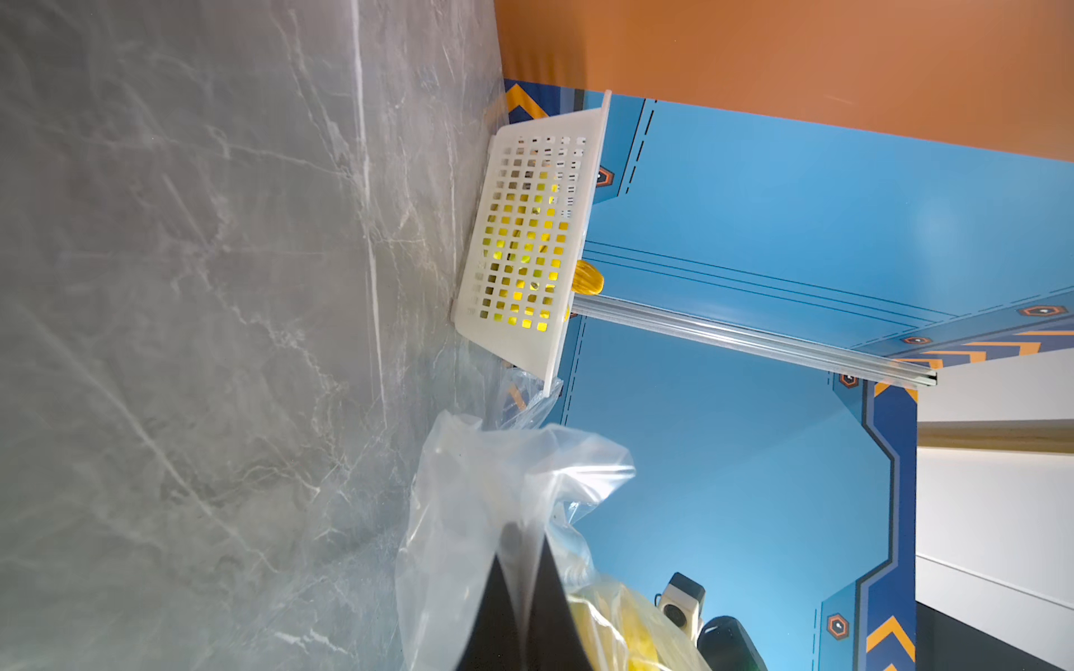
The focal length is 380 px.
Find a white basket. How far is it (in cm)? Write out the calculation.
Position in the image: (512, 303)
Endpoints: (502, 358), (553, 116)
Span in pixels = √((553 − 502)² + (358 − 116)²) = 247 px
Real span ≈ 21.2 cm
Depth = focal length × real span / span in pixels = 380 × 21.2 / 247 = 32.6 cm
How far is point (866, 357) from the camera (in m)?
0.863
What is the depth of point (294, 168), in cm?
14.3
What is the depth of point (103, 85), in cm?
8.6
